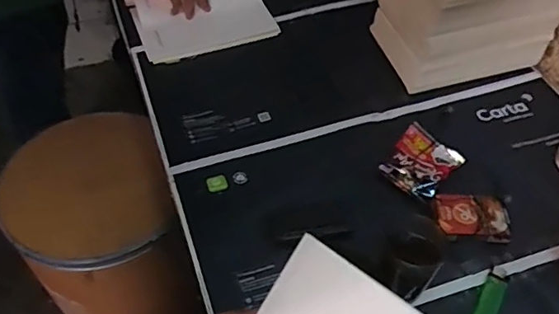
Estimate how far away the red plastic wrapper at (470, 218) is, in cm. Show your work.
Edges: (435, 216), (509, 220)
True size ≈ 9.4 cm
Size in the image = √((509 - 435)² + (220 - 216)²) = 74 px
Focal length ≈ 520 px
Distance = focal length × true size / size in the image = 520 × 9.4 / 74 = 66.1 cm
